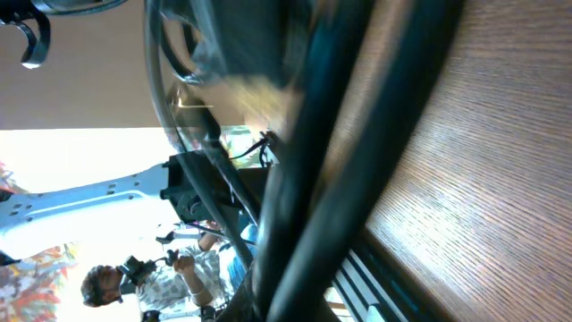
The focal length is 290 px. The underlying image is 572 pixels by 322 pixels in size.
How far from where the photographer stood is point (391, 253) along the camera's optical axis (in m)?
0.220

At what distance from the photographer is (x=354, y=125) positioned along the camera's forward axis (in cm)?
26.2

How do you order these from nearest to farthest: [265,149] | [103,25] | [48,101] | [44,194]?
[44,194]
[265,149]
[103,25]
[48,101]

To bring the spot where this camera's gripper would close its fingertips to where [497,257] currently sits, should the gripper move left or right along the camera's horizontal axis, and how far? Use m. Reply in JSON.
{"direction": "right", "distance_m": 0.104}

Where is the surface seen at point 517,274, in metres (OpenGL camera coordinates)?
(0.106, -0.052, -0.131)

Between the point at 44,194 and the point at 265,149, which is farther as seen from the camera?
the point at 265,149

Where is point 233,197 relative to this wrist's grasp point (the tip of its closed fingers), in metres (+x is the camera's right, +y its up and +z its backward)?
(-0.061, -0.010, -0.262)

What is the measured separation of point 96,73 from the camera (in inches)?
31.61

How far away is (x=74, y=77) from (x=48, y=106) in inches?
4.69

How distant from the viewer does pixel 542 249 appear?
0.393 ft

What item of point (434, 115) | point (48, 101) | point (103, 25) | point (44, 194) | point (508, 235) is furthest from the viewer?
point (48, 101)

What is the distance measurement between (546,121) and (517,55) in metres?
0.031

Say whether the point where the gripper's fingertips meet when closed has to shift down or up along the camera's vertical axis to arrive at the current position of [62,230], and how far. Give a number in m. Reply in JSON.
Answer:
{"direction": "down", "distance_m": 0.045}

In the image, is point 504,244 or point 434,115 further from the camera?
point 434,115

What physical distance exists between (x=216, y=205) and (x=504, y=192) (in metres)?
0.273

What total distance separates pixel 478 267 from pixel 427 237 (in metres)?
0.036

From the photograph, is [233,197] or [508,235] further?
[233,197]

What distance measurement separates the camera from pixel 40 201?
33.2 cm

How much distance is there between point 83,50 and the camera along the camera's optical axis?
2.546 feet

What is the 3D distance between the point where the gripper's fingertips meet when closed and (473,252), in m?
0.116

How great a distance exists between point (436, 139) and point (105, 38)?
34.93 inches

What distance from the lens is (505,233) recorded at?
0.134 meters

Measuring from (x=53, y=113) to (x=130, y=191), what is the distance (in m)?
0.711

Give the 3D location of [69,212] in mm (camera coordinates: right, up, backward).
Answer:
(-239, -58, -321)

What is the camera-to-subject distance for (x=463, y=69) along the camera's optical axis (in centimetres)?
15.0

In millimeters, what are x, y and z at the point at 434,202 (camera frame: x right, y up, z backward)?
(92, -26, -175)

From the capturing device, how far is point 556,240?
115 millimetres
